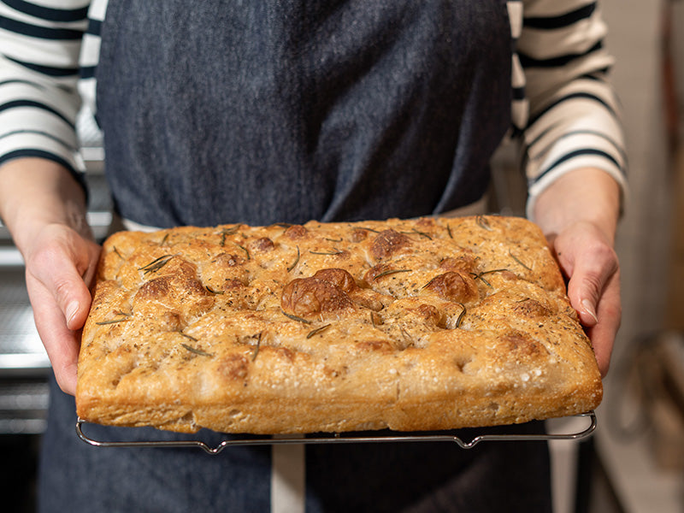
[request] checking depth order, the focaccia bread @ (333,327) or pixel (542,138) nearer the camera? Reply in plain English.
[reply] That's the focaccia bread @ (333,327).
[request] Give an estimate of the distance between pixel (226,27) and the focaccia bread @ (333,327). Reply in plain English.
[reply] Just about 27.5 cm.
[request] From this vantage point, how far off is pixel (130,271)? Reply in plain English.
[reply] About 69.9 cm from the camera.
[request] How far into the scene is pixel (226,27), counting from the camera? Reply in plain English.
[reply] Its depth is about 74.3 cm.
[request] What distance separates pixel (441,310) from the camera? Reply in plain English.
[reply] The depth is 66.1 cm.
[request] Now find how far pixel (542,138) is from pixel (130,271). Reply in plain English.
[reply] The distance is about 42.5 cm.
